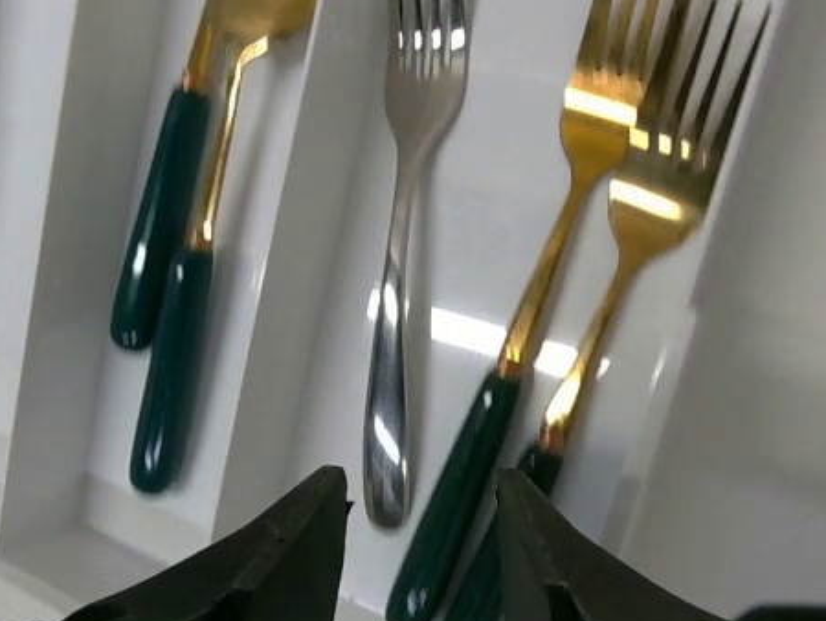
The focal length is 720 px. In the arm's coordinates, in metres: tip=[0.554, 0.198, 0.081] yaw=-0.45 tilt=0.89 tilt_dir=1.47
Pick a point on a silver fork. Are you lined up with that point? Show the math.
Silver fork: at (428, 24)
Going straight down, the gripper lands at: (489, 457)
Offset right in the image ≈ -0.018 m
Offset up in the image ≈ 0.113 m
Image right, in the arm's axes = (cos(yaw), sin(yaw)) = (cos(-0.45), sin(-0.45)) = (0.900, -0.435)
Image up, in the arm's axes = (-sin(yaw), cos(yaw)) = (0.435, 0.900)
Move = offset right × image right + offset up × image up = -0.018 × (0.900, -0.435) + 0.113 × (0.435, 0.900) = (0.033, 0.110) m
Target = tip + move = (0.554, 0.198) + (0.033, 0.110) = (0.587, 0.308) m
Distance to move = √(0.033² + 0.110²) = 0.115 m
Lined up (within 0.02 m)? 0.115 ≥ 0.02, so no
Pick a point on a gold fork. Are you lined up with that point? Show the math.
Gold fork: at (604, 92)
Going straight down, the gripper lands at: (489, 457)
Offset right in the image ≈ 0.029 m
Offset up in the image ≈ 0.090 m
Image right, in the arm's axes = (cos(yaw), sin(yaw)) = (cos(-0.45), sin(-0.45)) = (0.900, -0.435)
Image up, in the arm's axes = (-sin(yaw), cos(yaw)) = (0.435, 0.900)
Move = offset right × image right + offset up × image up = 0.029 × (0.900, -0.435) + 0.090 × (0.435, 0.900) = (0.065, 0.068) m
Target = tip + move = (0.554, 0.198) + (0.065, 0.068) = (0.619, 0.266) m
Distance to move = √(0.065² + 0.068²) = 0.094 m
Lined up (within 0.02 m)? 0.094 ≥ 0.02, so no
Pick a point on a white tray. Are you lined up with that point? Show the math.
White tray: at (17, 74)
Going straight down, the gripper lands at: (489, 457)
Offset right in the image ≈ -0.177 m
Offset up in the image ≈ 0.125 m
Image right, in the arm's axes = (cos(yaw), sin(yaw)) = (cos(-0.45), sin(-0.45)) = (0.900, -0.435)
Image up, in the arm's axes = (-sin(yaw), cos(yaw)) = (0.435, 0.900)
Move = offset right × image right + offset up × image up = -0.177 × (0.900, -0.435) + 0.125 × (0.435, 0.900) = (-0.105, 0.189) m
Target = tip + move = (0.554, 0.198) + (-0.105, 0.189) = (0.449, 0.387) m
Distance to move = √((-0.105)² + 0.189²) = 0.216 m
Lined up (within 0.02 m)? 0.216 ≥ 0.02, so no
